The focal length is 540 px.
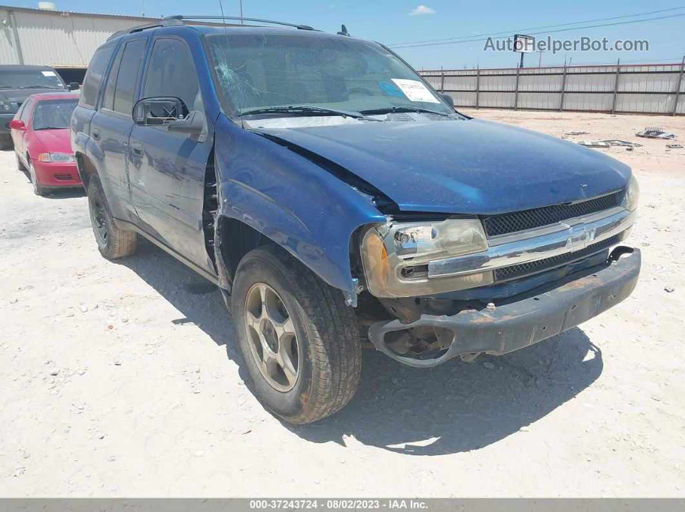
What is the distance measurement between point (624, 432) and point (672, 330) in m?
1.41

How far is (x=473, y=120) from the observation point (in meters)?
3.79

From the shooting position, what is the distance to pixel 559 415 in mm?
2971

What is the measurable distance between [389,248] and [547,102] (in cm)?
2658

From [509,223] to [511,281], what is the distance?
284 mm

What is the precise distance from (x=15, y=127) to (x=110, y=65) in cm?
587

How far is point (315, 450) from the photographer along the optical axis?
2750 mm

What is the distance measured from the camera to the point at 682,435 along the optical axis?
2.78 metres

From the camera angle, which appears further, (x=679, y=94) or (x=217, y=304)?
(x=679, y=94)

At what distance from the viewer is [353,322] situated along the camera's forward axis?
2525mm

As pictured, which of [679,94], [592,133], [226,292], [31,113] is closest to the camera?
[226,292]

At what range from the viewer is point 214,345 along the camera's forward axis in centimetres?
376

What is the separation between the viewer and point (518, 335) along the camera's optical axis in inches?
92.2

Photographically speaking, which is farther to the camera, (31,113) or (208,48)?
(31,113)

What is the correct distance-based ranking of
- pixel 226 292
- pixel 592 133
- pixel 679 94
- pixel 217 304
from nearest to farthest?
pixel 226 292, pixel 217 304, pixel 592 133, pixel 679 94

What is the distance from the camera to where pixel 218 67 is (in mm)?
3246

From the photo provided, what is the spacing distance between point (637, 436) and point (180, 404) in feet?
8.12

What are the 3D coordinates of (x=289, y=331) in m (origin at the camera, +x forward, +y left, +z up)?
(2.71, 0.26, -0.38)

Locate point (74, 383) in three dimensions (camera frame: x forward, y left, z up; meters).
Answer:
(3.32, 1.65, -0.79)

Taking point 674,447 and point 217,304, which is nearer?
point 674,447

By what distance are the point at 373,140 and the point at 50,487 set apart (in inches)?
89.7

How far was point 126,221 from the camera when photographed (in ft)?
15.2

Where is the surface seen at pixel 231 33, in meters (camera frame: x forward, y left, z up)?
(3.50, 0.72, 1.45)
